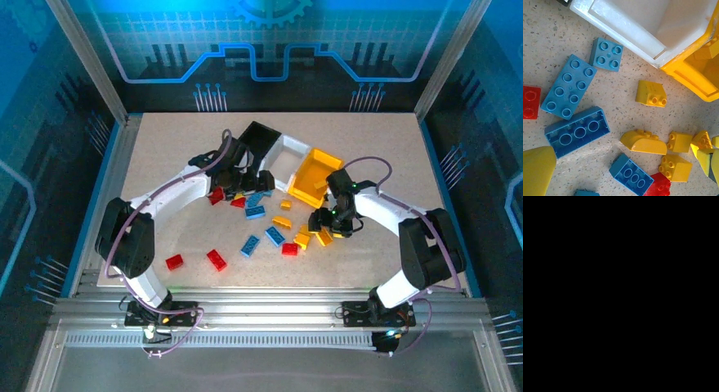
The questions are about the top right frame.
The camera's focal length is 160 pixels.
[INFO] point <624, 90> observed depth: 218 millimetres
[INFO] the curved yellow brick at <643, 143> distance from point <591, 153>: 69 millimetres
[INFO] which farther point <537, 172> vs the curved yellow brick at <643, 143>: the curved yellow brick at <643, 143>
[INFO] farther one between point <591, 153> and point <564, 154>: point <591, 153>
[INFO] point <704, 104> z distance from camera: 296 millimetres
